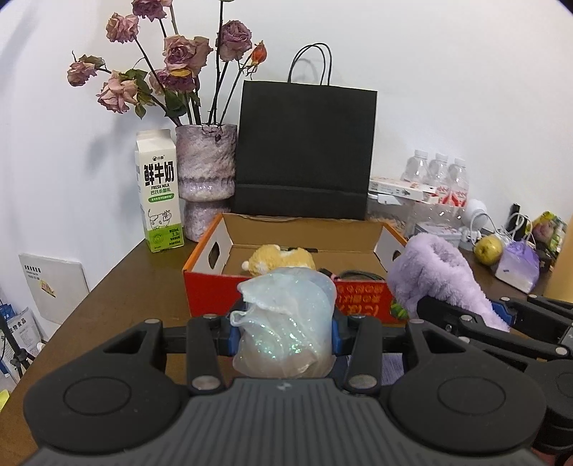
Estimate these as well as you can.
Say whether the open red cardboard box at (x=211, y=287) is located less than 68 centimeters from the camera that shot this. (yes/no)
Yes
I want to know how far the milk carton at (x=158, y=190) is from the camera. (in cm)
45.9 centimeters
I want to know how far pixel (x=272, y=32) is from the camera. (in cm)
47.4 centimeters
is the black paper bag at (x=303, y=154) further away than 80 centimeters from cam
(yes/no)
No
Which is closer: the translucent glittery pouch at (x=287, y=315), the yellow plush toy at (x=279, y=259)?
The translucent glittery pouch
